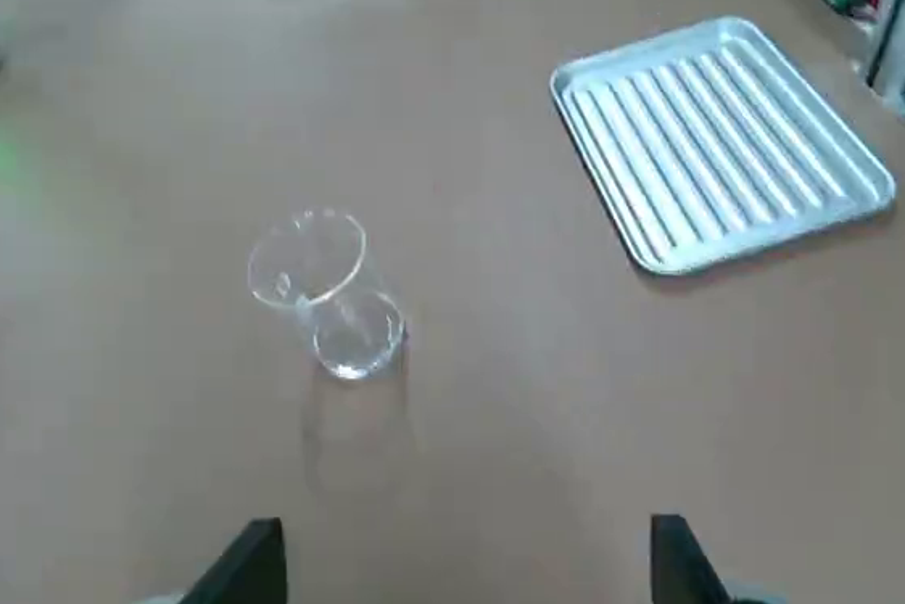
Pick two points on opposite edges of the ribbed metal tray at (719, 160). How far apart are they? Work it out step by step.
True size ~ 20.0 cm
Opposite edges: (592, 179), (825, 104)
Apparent size = sqrt((825 - 592)**2 + (179 - 104)**2) = 245 px
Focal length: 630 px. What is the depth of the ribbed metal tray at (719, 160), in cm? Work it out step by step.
Distance from the camera = focal length * true size / apparent size = 630 * 20.0 / 245 = 51.4 cm
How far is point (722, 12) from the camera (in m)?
0.620
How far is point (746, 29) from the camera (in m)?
0.576
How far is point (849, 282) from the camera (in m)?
0.420
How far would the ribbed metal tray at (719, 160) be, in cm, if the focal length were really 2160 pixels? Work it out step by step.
Distance from the camera = focal length * true size / apparent size = 2160 * 20.0 / 245 = 176.3 cm
